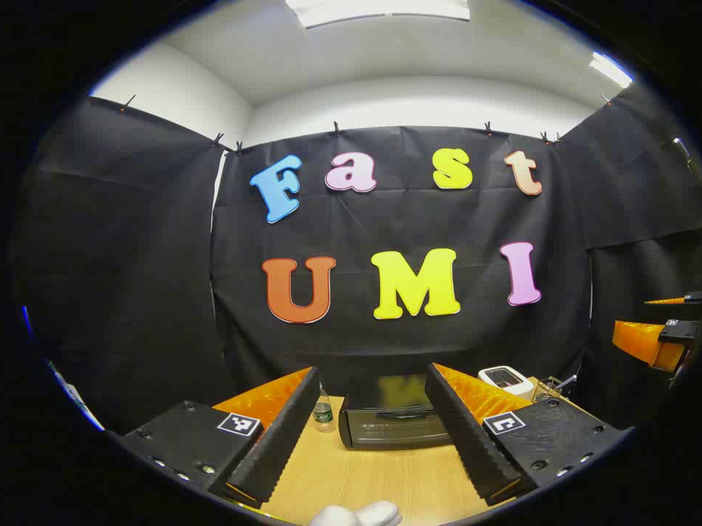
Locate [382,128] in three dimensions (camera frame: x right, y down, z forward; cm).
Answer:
(13.3, -75.6, 96.5)

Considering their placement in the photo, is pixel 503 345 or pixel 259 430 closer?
pixel 259 430

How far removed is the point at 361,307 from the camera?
34.16 inches

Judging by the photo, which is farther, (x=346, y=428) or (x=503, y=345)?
(x=503, y=345)

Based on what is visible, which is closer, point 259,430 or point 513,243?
point 259,430

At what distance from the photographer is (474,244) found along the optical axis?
84.6 cm

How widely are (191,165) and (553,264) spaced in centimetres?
165.5

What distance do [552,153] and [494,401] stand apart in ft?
4.244

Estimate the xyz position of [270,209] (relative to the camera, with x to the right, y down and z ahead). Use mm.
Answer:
(-358, -270, 970)

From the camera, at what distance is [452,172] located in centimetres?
89.7

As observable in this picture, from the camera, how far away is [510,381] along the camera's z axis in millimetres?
443

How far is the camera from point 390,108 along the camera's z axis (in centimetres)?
100.5

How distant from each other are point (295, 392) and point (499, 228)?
100.3 centimetres

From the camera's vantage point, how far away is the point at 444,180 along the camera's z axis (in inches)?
35.32

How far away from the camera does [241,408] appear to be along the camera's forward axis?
0.080 m

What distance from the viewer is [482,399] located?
0.081 meters

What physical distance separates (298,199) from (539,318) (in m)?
1.189

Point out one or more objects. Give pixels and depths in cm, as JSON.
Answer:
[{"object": "closed oven", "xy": [393, 422], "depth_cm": 38.8}]
